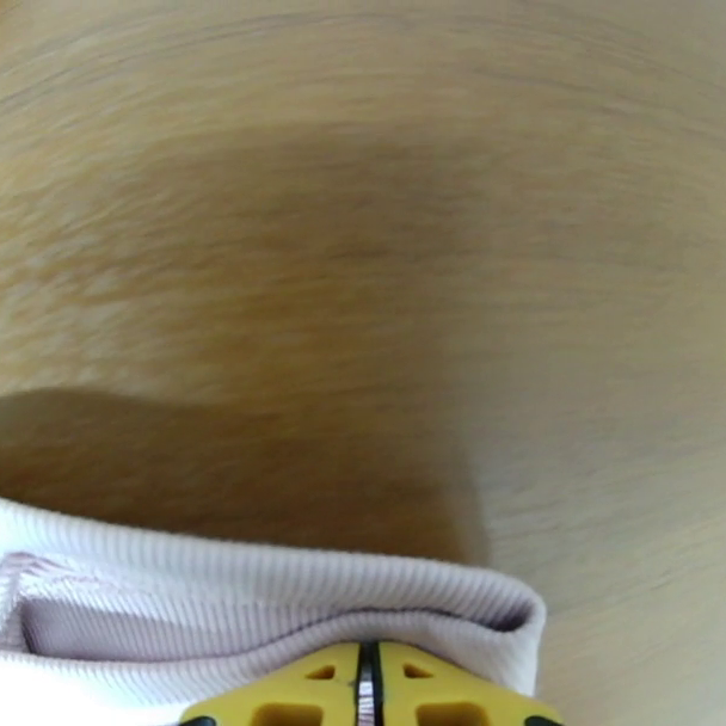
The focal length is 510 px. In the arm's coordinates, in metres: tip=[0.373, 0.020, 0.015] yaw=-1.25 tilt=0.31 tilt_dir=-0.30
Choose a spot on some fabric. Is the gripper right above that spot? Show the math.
Fabric: pixel (55, 619)
Going straight down, the gripper lands at: (389, 636)
Offset right in the image ≈ -0.068 m
Offset up in the image ≈ 0.009 m
Image right, in the arm's axes = (cos(yaw), sin(yaw)) = (cos(-1.25), sin(-1.25)) = (0.315, -0.949)
Image up, in the arm's axes = (-sin(yaw), cos(yaw)) = (0.949, 0.315)
Move = offset right × image right + offset up × image up = -0.068 × (0.315, -0.949) + 0.009 × (0.949, 0.315) = (-0.013, 0.067) m
New position = tip + move = (0.373, 0.020) + (-0.013, 0.067) = (0.360, 0.087) m
Length of the move = √((-0.013)² + 0.067²) = 0.068 m
Lined up (within 0.02 m)? 0.068 ≥ 0.02, so no
